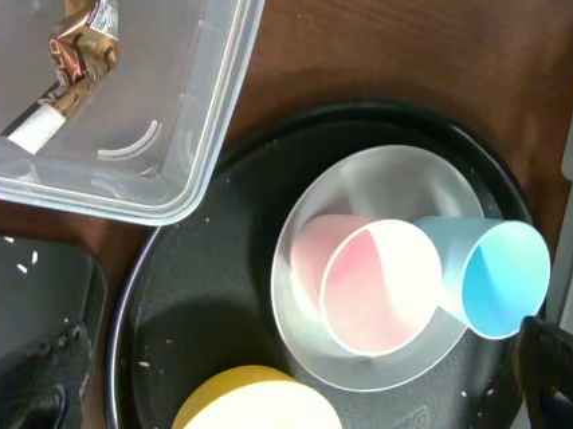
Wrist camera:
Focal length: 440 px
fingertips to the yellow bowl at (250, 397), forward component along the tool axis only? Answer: 11.0 cm
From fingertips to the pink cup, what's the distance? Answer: 17.6 cm
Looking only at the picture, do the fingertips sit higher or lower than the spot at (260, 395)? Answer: higher
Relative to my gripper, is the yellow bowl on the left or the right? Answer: left
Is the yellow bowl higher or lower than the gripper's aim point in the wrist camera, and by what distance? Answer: down: 15.8 cm
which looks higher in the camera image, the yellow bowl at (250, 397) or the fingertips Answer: the fingertips
